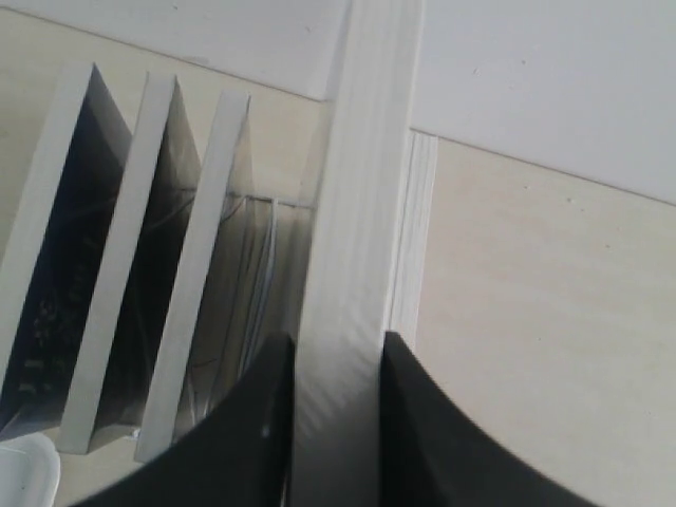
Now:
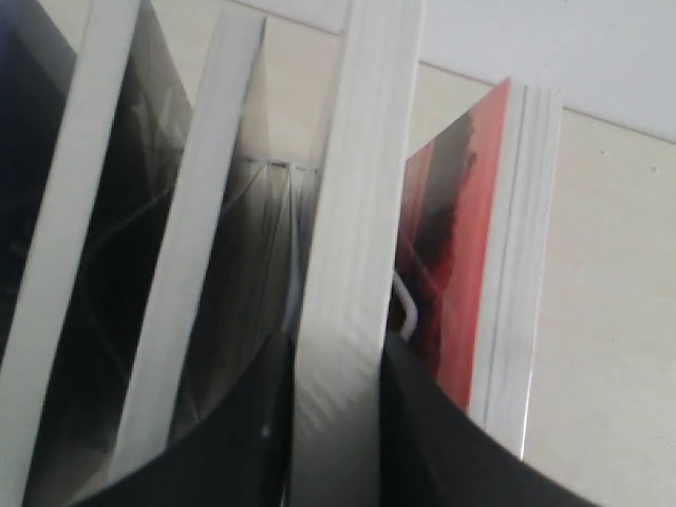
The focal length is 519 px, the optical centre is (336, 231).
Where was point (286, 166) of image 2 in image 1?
[271, 201]
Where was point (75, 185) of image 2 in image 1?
[130, 193]
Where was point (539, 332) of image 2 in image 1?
[479, 333]
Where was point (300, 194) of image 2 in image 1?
[279, 223]
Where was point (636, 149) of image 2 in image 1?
[555, 184]
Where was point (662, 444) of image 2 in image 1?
[588, 428]
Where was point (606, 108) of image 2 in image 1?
[526, 151]
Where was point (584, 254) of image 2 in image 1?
[515, 269]
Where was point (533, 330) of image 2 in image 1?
[418, 284]
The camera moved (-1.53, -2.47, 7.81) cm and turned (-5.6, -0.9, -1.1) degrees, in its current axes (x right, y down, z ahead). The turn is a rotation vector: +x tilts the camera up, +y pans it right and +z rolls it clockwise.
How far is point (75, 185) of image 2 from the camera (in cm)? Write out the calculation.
Same point in image 1: (130, 193)
Lens distortion: small
Corrected for the turn = (130, 193) rotated by (5.6, 0.9, 1.1) degrees = (138, 138)
Shift in x = 138 − 75 = 63 px
Pixels from centre = 138 − 336 = -198 px
Depth = (focal length × move right − pixels from centre × move ahead) / shift = (519 × (-1.53) − (-198) × 7.81) / 63 = (-794.07 − (-1546.38)) / 63 = 752.31 / 63 = 11.9 cm
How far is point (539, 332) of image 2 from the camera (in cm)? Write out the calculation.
Same point in image 1: (479, 333)
Lens distortion: small
Corrected for the turn = (479, 333) rotated by (5.6, 0.9, 1.1) degrees = (484, 284)
Shift in x = 484 − 539 = -55 px
Pixels from centre = 484 − 336 = 148 px
Depth = (focal length × move right − pixels from centre × move ahead) / shift = (519 × (-1.53) − 148 × 7.81) / (-55) = (-794.07 − 1155.88) / (-55) = -1949.95 / (-55) = 35.5 cm
